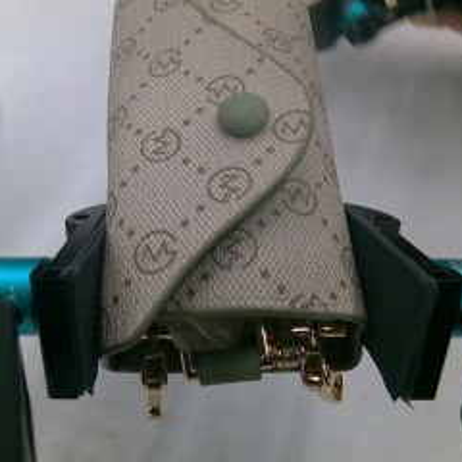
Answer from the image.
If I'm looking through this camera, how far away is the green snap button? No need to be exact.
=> 9cm
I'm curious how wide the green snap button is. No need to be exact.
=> 1cm
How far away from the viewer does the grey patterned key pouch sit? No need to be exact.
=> 8cm
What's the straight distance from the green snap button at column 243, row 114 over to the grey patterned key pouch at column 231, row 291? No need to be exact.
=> 4cm
